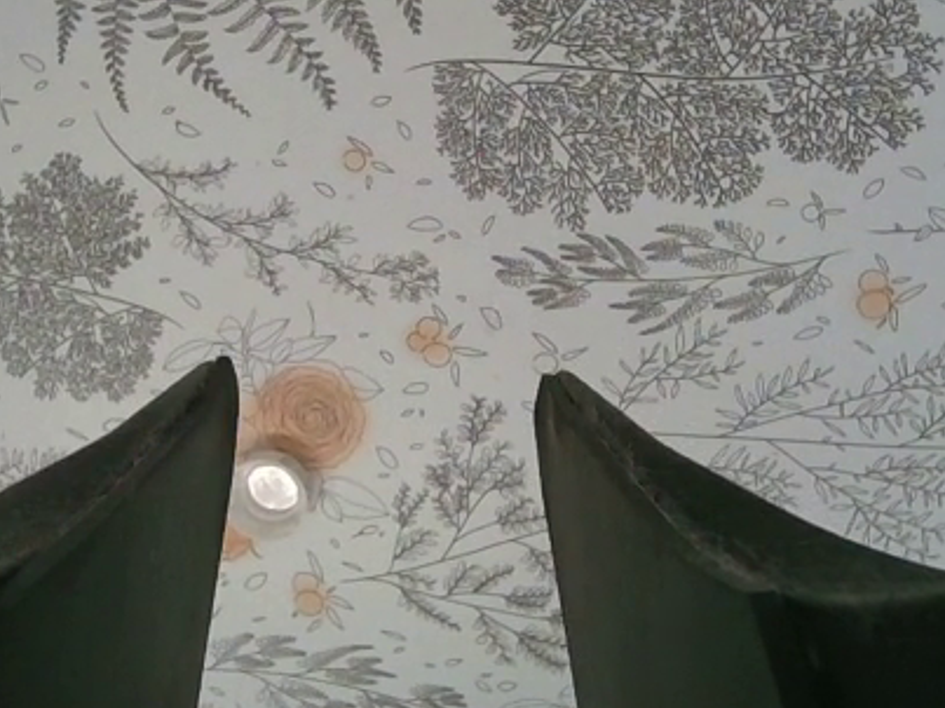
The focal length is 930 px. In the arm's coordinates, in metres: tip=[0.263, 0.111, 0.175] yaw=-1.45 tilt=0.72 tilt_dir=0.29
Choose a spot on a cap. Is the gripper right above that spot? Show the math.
Cap: at (270, 481)
Going straight down, the gripper lands at: (467, 247)
Gap right in the picture ≈ -0.070 m
Gap up in the picture ≈ -0.087 m
Picture right, in the arm's axes = (cos(yaw), sin(yaw)) = (cos(-1.45), sin(-1.45)) = (0.121, -0.993)
Picture up, in the arm's axes = (-sin(yaw), cos(yaw)) = (0.993, 0.121)
Move = gap right · picture right + gap up · picture up = -0.070 · (0.121, -0.993) + (-0.087) · (0.993, 0.121) = (-0.095, 0.059) m
Target = tip + move = (0.263, 0.111) + (-0.095, 0.059) = (0.168, 0.170) m
Distance to move = √((-0.095)² + 0.059²) = 0.112 m
Lined up (within 0.02 m)? 0.112 ≥ 0.02, so no
